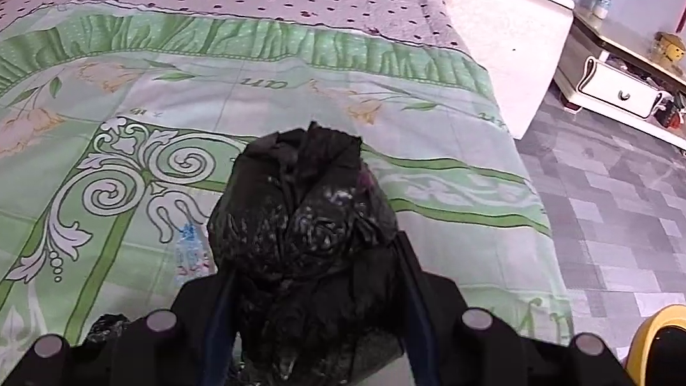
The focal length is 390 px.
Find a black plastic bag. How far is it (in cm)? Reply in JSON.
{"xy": [304, 222], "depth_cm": 9.3}
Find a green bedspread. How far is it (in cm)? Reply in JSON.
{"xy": [38, 194], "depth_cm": 34.0}
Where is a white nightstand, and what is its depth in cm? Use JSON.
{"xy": [513, 21], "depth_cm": 108.1}
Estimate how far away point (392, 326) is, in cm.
9.6
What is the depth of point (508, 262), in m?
0.356
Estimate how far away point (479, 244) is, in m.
0.370
